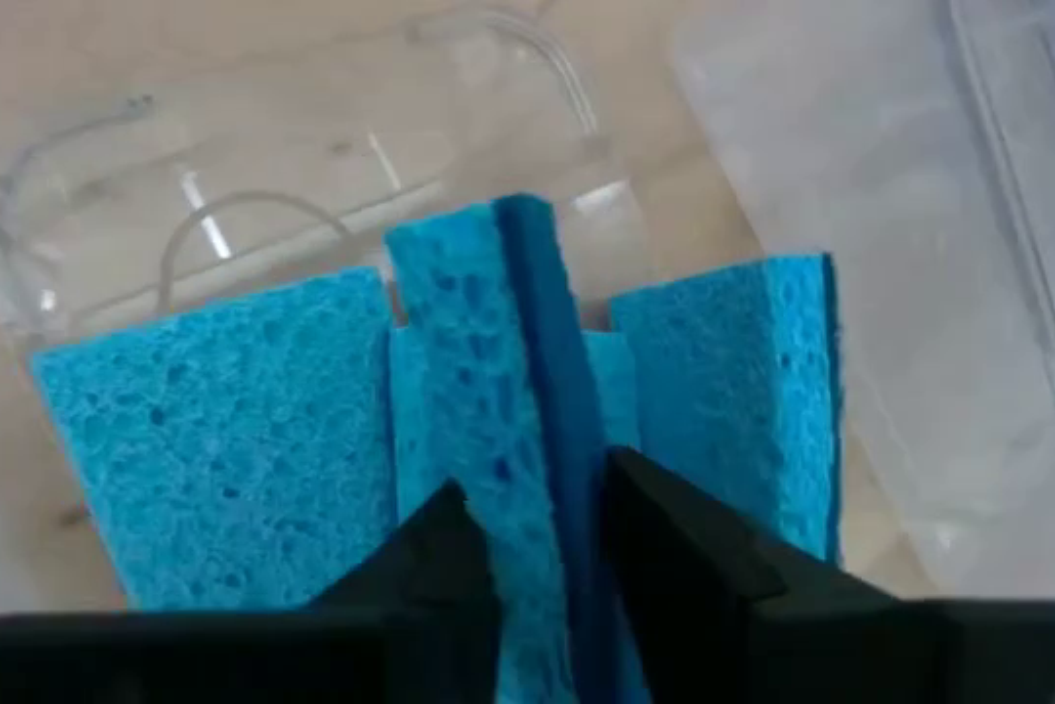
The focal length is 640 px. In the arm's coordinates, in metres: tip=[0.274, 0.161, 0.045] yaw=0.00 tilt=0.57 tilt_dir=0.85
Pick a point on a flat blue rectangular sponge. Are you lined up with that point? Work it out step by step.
Flat blue rectangular sponge: at (516, 423)
Where the gripper would land: (453, 450)
Error right in the image ≈ -0.018 m, ignoring height (the point only appears right of the landing spot because of the viewpoint)
Error up in the image ≈ 0.008 m
Image right, in the arm's axes = (cos(yaw), sin(yaw)) = (cos(0.00), sin(0.00)) = (1.000, 0.000)
Image up, in the arm's axes = (-sin(yaw), cos(yaw)) = (0.000, 1.000)
Move = error right × image right + error up × image up = -0.018 × (1.000, 0.000) + 0.008 × (0.000, 1.000) = (-0.018, 0.008) m
New position = tip + move = (0.274, 0.161) + (-0.018, 0.008) = (0.256, 0.169) m
Distance to move = √((-0.018)² + 0.008²) = 0.01970 m
Lined up (within 0.02 m)? 0.01970 < 0.02, so yes
